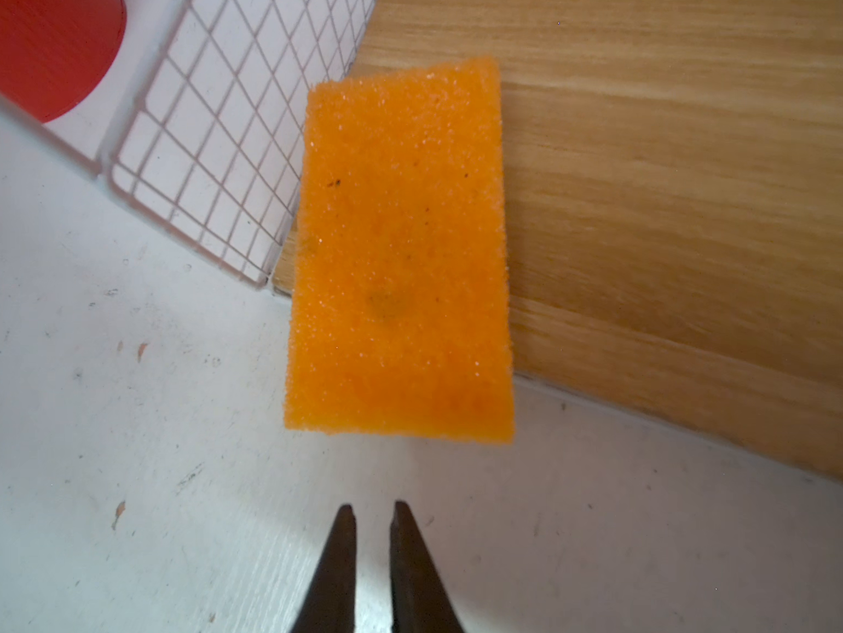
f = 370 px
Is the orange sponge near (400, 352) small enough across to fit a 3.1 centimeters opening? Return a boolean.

false

